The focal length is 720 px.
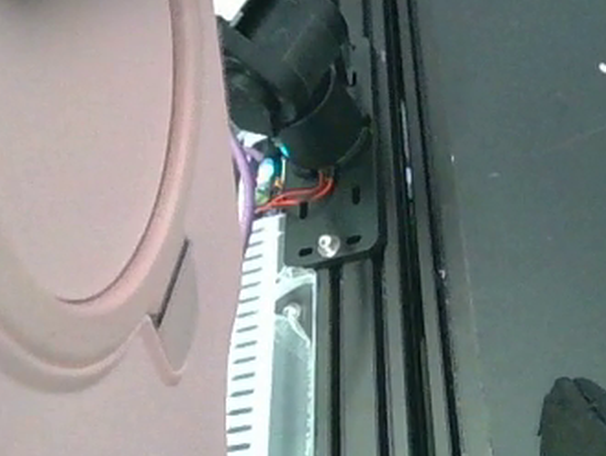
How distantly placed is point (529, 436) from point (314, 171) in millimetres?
430

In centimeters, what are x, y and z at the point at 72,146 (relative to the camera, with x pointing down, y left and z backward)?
(-0.8, 2.3, -7.2)

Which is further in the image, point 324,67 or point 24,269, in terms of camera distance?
point 324,67

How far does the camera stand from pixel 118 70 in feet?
0.26

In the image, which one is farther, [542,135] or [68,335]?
[542,135]

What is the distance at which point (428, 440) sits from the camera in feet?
1.29

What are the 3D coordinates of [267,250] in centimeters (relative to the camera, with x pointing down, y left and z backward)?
(1.5, 2.5, -50.9)

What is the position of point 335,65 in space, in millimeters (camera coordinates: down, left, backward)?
(-108, -21, -469)

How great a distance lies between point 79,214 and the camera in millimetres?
74

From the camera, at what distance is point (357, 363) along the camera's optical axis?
0.43 metres

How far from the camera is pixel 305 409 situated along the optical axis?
0.43m

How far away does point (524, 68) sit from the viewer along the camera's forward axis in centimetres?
48.6

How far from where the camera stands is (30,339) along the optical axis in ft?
0.22

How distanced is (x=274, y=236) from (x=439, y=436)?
0.19 m

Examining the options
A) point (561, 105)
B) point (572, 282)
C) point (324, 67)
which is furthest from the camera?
point (561, 105)

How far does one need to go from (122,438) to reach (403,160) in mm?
438

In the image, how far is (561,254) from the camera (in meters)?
0.41

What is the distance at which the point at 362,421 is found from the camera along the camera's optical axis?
1.359ft

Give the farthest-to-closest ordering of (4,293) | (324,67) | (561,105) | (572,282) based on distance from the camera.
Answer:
(561,105) → (324,67) → (572,282) → (4,293)

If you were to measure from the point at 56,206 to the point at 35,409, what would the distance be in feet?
0.06

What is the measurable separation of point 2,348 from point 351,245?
0.41 meters

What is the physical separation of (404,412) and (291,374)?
8.1cm

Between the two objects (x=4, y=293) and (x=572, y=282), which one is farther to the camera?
(x=572, y=282)
